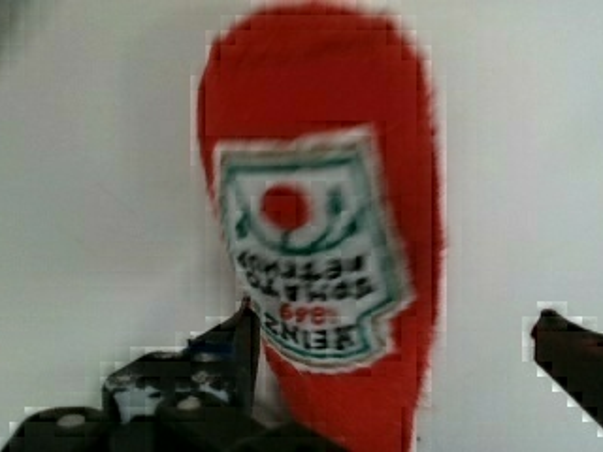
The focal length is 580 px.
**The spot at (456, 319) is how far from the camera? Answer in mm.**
195 mm.

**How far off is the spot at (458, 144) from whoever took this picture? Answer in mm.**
196 mm.

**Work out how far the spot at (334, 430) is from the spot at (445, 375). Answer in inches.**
1.7 in.

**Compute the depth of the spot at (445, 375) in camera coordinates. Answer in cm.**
19.5 cm.

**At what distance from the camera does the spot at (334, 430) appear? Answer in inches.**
6.9 in.

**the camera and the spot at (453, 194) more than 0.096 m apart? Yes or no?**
Yes.

